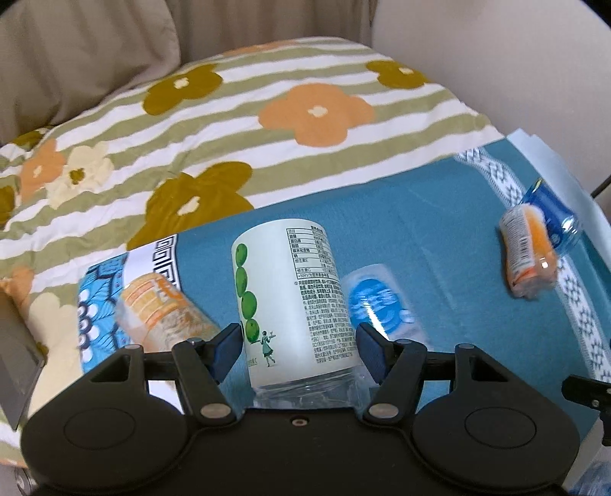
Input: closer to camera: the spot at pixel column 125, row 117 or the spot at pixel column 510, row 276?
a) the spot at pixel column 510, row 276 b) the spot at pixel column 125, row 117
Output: a
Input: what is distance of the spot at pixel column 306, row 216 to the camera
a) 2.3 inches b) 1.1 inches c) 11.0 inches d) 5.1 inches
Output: c
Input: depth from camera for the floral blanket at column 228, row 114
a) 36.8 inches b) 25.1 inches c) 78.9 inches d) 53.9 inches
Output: b
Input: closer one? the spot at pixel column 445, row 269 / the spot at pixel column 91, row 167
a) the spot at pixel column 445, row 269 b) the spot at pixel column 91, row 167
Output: a
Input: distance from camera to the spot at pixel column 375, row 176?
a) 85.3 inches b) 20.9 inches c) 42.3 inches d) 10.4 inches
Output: b
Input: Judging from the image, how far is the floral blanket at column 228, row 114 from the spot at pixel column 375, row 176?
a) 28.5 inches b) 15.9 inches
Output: b
